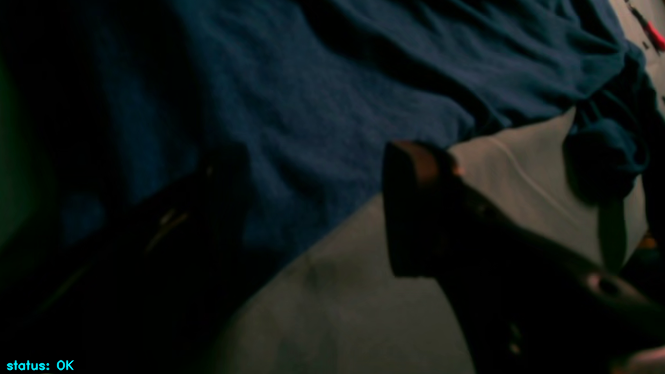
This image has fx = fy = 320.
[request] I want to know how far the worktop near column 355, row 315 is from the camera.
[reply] 14.2 centimeters
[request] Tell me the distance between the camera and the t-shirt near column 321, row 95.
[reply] 15.4 centimeters
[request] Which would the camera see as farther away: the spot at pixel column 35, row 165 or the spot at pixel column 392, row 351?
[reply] The spot at pixel column 392, row 351
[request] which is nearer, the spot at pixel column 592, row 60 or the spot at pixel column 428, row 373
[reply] The spot at pixel column 428, row 373
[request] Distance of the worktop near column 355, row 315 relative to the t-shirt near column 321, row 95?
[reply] 10.5 centimeters
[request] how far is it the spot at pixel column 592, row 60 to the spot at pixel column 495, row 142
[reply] 17.8 centimeters
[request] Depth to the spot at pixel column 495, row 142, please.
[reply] 21.8 centimeters
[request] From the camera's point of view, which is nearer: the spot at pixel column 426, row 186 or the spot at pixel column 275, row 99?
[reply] The spot at pixel column 426, row 186
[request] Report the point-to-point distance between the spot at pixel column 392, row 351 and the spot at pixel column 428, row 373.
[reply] 2.5 centimeters
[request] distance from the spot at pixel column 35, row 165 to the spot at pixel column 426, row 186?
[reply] 12.1 centimeters
